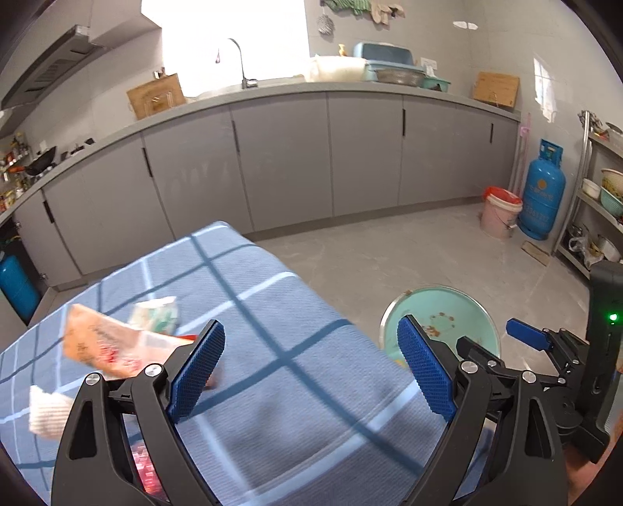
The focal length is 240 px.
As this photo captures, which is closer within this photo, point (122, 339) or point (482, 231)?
point (122, 339)

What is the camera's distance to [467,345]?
0.502ft

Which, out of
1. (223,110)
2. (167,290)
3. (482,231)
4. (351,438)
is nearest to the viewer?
(351,438)

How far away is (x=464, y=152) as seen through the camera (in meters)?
1.208

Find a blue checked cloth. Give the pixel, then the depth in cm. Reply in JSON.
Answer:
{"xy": [273, 350], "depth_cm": 22.6}

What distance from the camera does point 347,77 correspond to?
2.870 ft

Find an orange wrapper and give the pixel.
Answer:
(105, 343)

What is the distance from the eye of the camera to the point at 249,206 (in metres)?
1.134

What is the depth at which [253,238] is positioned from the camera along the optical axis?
1261mm

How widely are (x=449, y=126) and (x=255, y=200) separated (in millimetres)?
1194

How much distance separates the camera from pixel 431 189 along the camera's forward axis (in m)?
1.325

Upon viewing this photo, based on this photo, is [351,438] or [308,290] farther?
[308,290]

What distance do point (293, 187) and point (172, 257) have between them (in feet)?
2.777

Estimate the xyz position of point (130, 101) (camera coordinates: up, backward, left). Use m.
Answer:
(0.945, -0.929, 1.092)

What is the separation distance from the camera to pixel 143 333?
18.8 centimetres

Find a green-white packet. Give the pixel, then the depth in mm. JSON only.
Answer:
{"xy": [156, 313], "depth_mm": 228}

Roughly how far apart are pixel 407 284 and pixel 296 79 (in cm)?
138.8

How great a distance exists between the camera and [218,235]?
0.417 meters

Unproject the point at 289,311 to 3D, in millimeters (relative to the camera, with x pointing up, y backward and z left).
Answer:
(-64, -265, 22)

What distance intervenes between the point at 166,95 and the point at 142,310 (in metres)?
1.420

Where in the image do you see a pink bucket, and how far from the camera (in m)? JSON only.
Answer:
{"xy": [500, 212], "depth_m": 1.030}

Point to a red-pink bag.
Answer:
(146,467)

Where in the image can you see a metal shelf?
(600,202)
